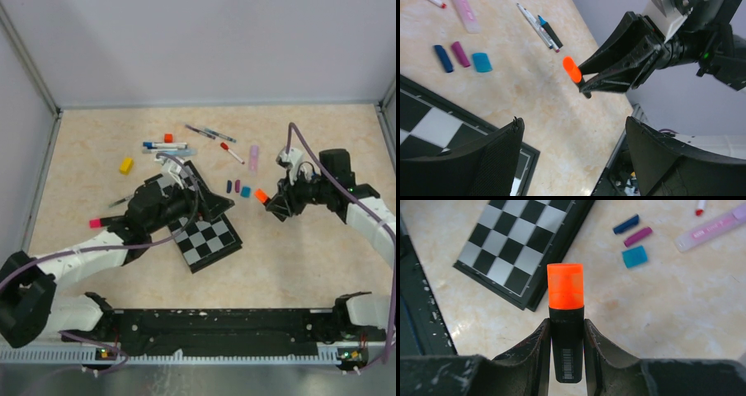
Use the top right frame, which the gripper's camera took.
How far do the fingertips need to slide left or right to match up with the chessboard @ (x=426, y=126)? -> 16.6 centimeters left
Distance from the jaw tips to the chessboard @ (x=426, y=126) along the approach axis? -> approximately 2.0 centimeters
